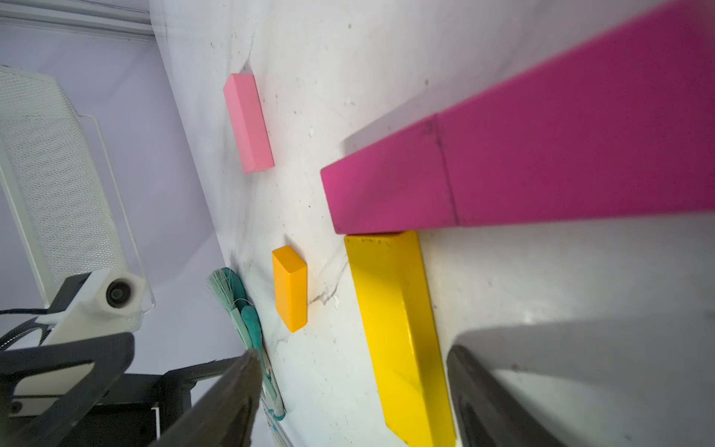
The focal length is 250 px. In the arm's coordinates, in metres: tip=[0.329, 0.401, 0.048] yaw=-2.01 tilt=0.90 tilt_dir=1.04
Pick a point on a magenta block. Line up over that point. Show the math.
Magenta block: at (387, 186)
Where the gripper would land: (389, 336)
Error right in the image ≈ -0.004 m
Error up in the image ≈ 0.061 m
Image right, in the arm's axes = (cos(yaw), sin(yaw)) = (cos(-2.01), sin(-2.01)) = (-0.425, -0.905)
Image up, in the arm's axes = (-sin(yaw), cos(yaw)) = (0.905, -0.425)
Move = error right · image right + error up · image up = -0.004 · (-0.425, -0.905) + 0.061 · (0.905, -0.425) = (0.057, -0.022) m
Goal = tip + move = (0.329, 0.401) + (0.057, -0.022) = (0.386, 0.379) m
Length of the move = √(0.057² + (-0.022)²) = 0.061 m
Already lined up (within 0.02 m)? 0.061 ≥ 0.02, so no
